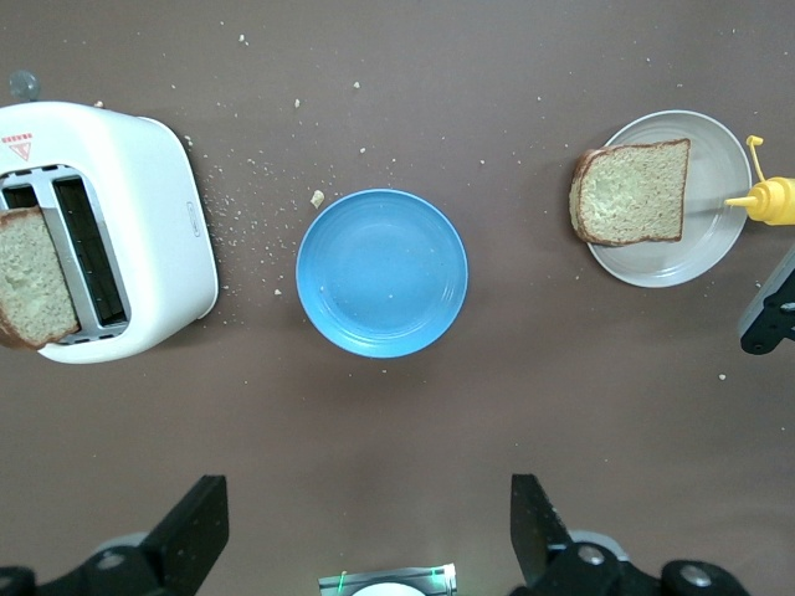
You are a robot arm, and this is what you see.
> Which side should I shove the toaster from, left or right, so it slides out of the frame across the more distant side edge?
left
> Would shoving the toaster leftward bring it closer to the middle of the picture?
no
